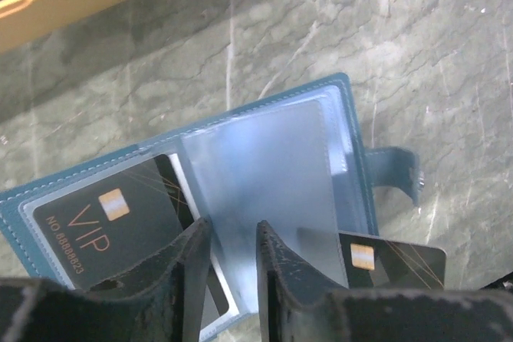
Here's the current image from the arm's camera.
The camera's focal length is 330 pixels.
If the photo were flipped vertically, which side would the dark VIP credit card seen at (107,224) be on, left or right?
left
If the picture were gradually cropped from its left side, which of the wallet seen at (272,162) or the dark VIP credit card seen at (107,224) would survive longer?
the wallet
If the image is covered over from the bottom upward, is the dark VIP credit card seen at (107,224) hidden before the wallet?
yes
